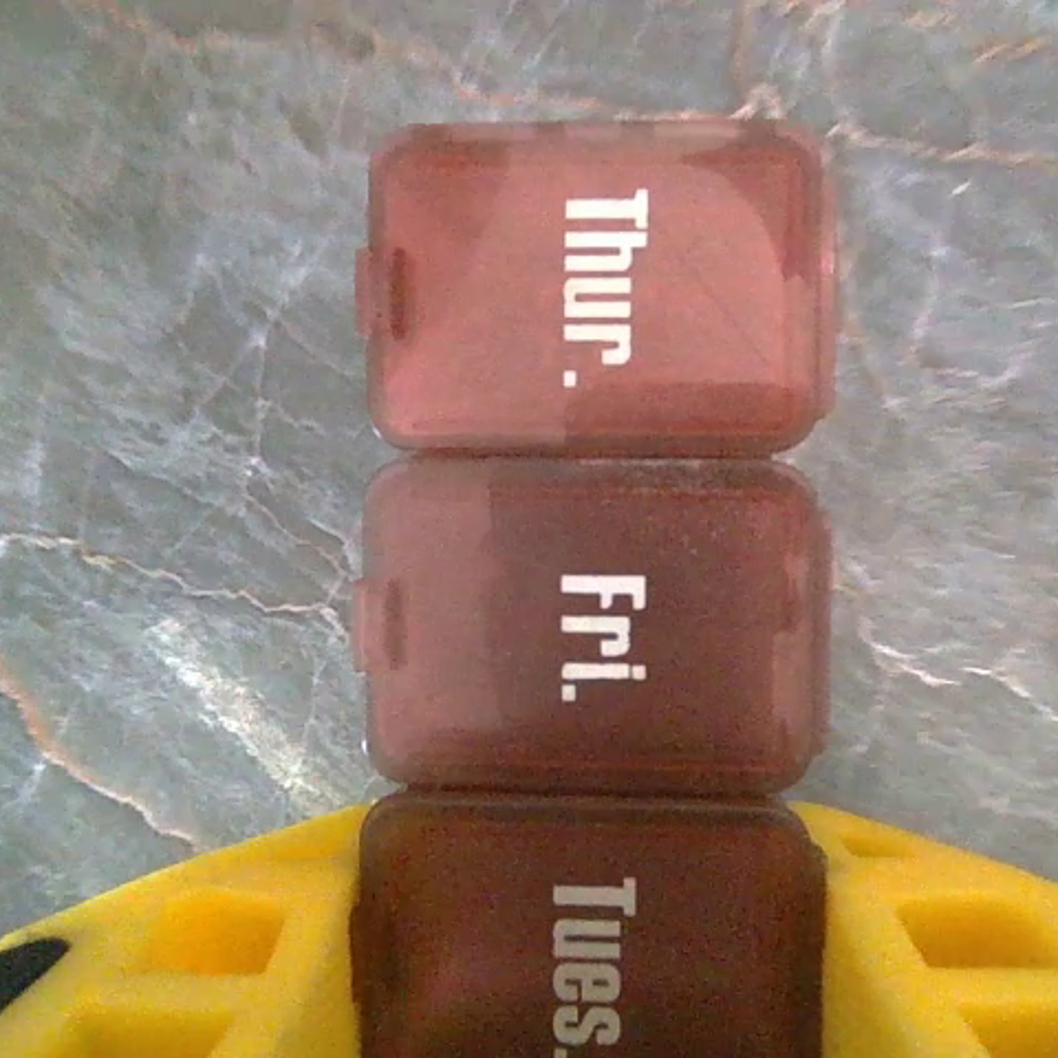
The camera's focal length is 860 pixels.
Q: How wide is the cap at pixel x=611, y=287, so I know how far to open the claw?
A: 0.03 meters
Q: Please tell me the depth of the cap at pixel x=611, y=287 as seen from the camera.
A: 0.07 meters
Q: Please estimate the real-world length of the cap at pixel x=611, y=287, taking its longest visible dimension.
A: 0.04 meters
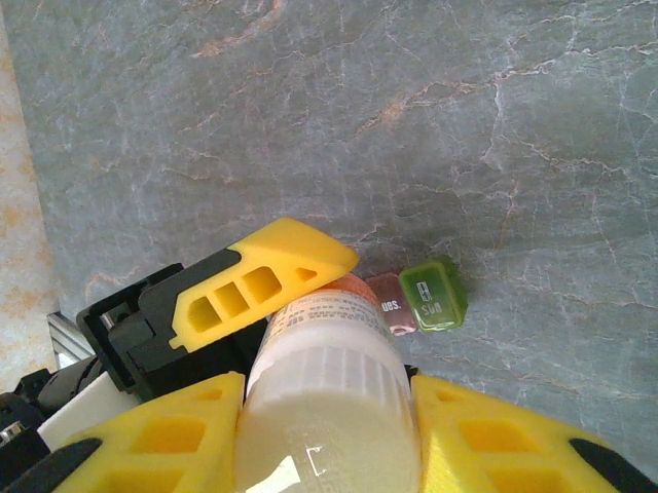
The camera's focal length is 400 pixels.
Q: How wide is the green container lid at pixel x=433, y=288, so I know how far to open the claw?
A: 0.03 meters
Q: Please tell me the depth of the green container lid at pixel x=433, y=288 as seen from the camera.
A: 0.23 meters
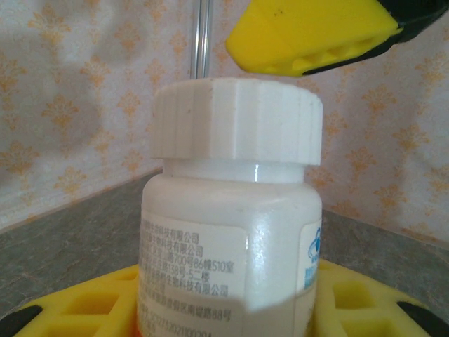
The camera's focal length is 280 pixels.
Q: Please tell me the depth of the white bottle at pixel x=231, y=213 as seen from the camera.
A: 0.05 meters
